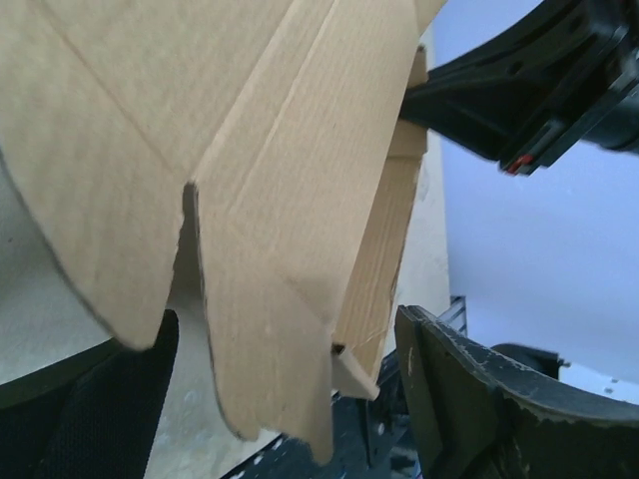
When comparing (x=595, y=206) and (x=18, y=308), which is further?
(x=595, y=206)

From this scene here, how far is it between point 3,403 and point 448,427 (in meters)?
0.095

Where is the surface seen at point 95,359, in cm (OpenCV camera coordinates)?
(-5.1, 2.7, 9.6)

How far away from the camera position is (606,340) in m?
0.614

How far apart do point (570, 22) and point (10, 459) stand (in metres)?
0.263

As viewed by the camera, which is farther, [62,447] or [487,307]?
[487,307]

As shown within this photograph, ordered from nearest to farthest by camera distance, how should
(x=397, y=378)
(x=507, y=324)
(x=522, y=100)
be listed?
1. (x=522, y=100)
2. (x=397, y=378)
3. (x=507, y=324)

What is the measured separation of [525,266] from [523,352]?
297mm

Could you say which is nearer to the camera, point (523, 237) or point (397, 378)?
point (397, 378)

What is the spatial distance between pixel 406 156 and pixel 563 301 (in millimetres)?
491

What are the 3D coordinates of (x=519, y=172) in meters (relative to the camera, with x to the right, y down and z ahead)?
(0.125, -0.042, 0.268)

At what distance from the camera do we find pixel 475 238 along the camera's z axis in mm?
697

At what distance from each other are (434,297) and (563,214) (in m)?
0.232

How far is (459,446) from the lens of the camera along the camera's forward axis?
0.328 feet

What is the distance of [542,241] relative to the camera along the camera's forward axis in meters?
0.647

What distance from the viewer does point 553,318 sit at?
648 mm

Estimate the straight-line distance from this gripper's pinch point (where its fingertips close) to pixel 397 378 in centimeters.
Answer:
32.1

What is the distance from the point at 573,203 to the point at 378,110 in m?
0.550

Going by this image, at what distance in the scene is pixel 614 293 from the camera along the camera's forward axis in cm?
60.4

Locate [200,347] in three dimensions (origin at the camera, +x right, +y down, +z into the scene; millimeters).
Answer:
(-66, 59, 234)

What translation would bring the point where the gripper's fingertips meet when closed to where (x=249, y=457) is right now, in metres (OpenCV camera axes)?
(-0.034, 0.109, 0.114)

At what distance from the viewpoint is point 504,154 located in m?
0.270

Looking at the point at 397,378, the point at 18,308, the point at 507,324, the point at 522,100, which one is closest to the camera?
the point at 18,308

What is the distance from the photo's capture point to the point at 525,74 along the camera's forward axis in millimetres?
225

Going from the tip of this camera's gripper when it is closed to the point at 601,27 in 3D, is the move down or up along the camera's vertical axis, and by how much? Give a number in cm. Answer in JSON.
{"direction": "up", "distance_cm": 12.2}

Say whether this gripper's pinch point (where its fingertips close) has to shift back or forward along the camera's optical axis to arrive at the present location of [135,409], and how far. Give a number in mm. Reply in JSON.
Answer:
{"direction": "back", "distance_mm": 37}

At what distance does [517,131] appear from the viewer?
0.837ft
